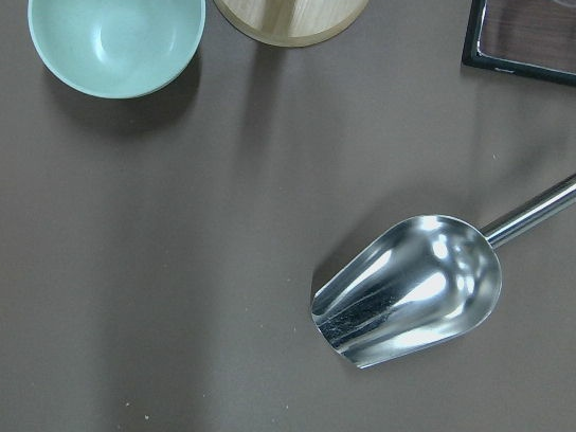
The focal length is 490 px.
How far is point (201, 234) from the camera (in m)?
0.414
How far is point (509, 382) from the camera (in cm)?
40.5
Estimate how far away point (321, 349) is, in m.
0.408
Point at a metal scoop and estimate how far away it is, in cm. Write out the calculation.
Position in the image: (424, 284)
Opposite edges: (433, 214), (473, 327)
Span in pixels = √((473 − 433)² + (327 − 214)²) = 120 px
True span ≈ 9.0 cm
Distance = focal length × true span ÷ span in pixels = 490 × 9.0 ÷ 120 = 36.8 cm
